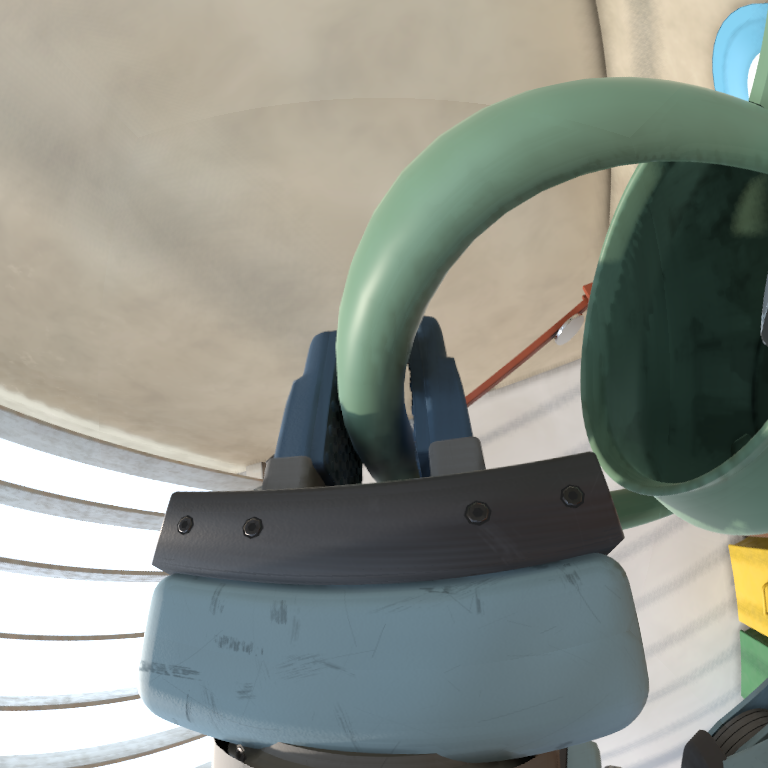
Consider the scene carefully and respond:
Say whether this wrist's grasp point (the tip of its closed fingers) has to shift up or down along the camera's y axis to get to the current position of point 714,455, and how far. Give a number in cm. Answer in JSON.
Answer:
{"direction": "down", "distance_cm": 5.3}

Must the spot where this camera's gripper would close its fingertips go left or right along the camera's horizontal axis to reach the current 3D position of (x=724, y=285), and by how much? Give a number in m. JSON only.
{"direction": "right", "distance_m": 0.207}

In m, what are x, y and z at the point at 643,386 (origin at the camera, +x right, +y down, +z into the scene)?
(0.146, 0.001, 0.169)

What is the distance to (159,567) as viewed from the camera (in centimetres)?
6.1

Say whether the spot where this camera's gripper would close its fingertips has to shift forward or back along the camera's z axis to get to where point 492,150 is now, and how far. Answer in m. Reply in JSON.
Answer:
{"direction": "back", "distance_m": 0.084}

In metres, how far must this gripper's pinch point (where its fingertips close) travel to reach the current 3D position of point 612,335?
0.102

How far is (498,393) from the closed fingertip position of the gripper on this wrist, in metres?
1.375

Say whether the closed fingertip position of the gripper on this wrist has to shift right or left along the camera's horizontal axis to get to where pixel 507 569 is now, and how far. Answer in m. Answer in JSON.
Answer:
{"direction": "right", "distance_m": 0.021}

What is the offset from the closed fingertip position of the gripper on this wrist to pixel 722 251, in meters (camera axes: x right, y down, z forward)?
(0.190, -0.067, 0.000)

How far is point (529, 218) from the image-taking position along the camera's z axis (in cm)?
64.5

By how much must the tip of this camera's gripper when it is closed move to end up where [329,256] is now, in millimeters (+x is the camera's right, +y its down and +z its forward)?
(-104, -238, 535)

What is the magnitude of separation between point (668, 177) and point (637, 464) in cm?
12.2

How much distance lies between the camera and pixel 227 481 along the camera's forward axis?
1.522m

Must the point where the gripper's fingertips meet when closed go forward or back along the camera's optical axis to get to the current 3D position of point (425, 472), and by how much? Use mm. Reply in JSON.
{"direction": "back", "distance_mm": 45}

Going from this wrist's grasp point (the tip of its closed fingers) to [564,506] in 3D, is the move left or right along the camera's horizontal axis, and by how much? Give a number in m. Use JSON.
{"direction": "right", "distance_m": 0.032}

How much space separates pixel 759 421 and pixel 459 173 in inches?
11.93

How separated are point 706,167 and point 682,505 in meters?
0.141

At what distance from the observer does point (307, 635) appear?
4.8 cm

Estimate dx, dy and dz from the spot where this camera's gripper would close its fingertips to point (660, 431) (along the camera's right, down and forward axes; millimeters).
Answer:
(162, 35, 38)

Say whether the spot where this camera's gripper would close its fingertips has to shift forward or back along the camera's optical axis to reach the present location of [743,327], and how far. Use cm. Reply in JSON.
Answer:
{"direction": "forward", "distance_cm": 3.1}
